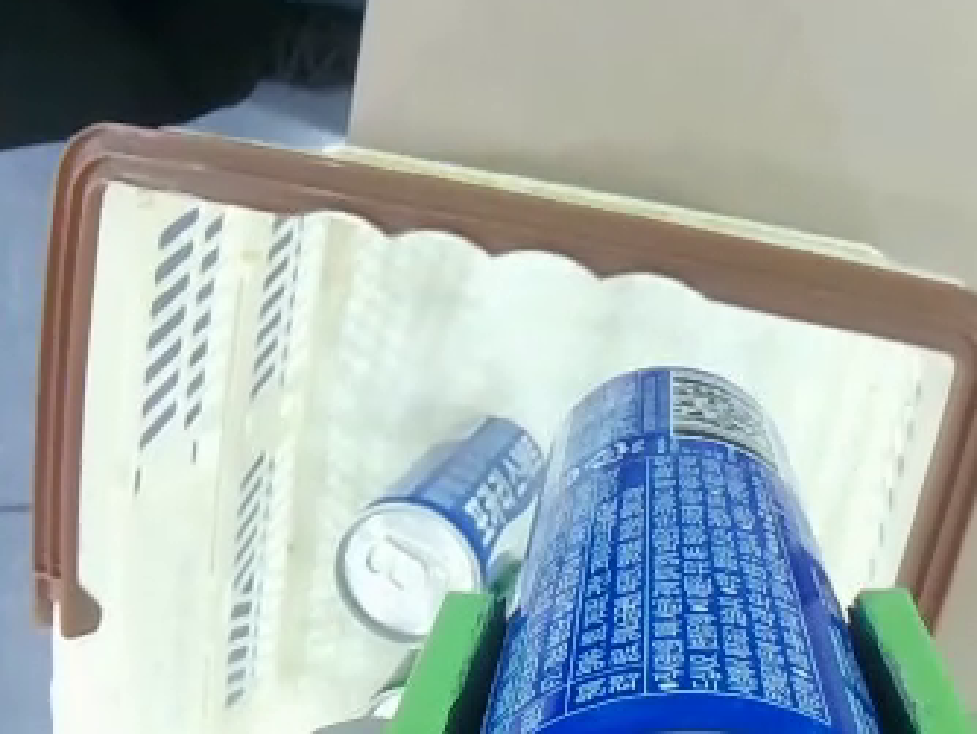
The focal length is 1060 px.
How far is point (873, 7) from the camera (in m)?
0.419
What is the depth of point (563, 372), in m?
0.459
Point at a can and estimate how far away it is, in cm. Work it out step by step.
Position in the image: (422, 545)
Opposite edges: (401, 480), (489, 577)
Size in the image = sqrt((489 - 401)^2 + (577 - 480)^2) = 131 px
Actual size: about 4.5 cm
Distance = focal length * actual size / size in the image = 1060 * 4.5 / 131 = 36.4 cm
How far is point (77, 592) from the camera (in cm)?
29.1
